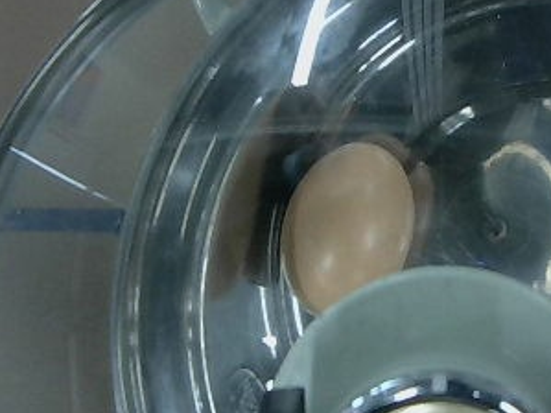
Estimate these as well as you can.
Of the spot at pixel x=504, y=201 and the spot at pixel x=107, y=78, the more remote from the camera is the spot at pixel x=504, y=201.
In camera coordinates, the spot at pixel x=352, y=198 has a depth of 273 millimeters.
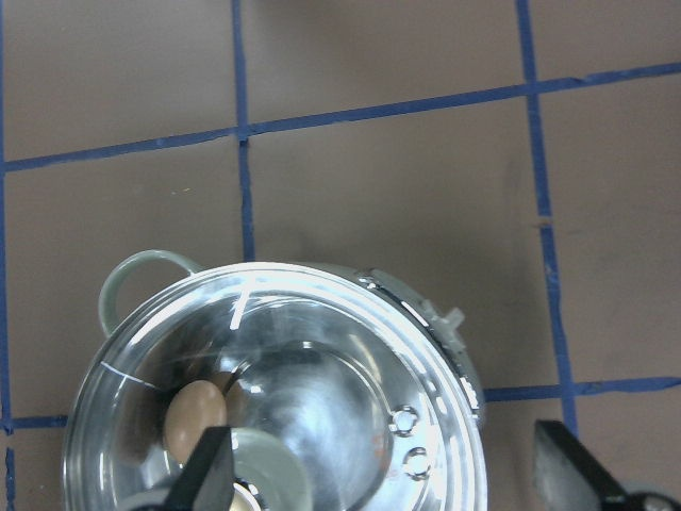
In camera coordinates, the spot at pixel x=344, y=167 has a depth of 416 millimeters.
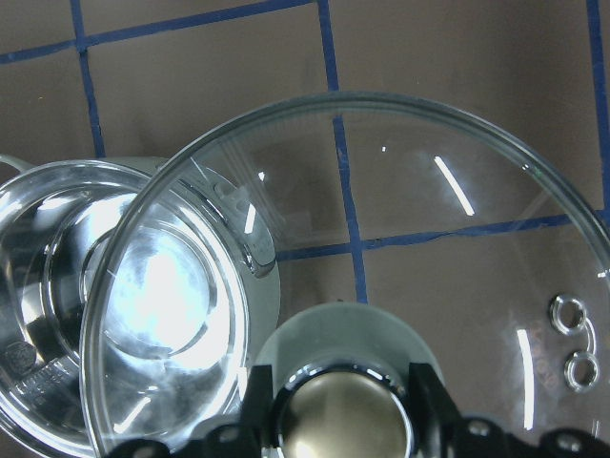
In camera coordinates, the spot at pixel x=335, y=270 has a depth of 438 millimeters.
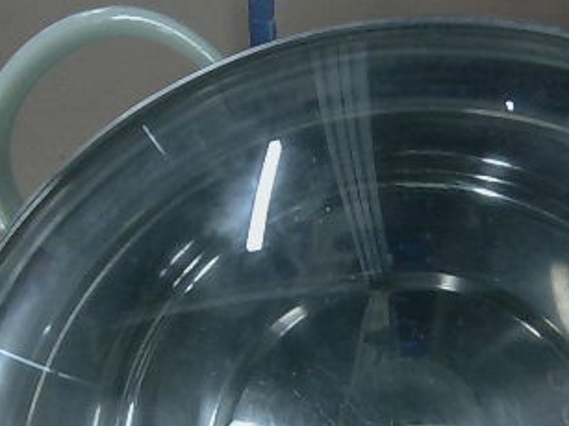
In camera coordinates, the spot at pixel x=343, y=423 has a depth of 273 millimeters.
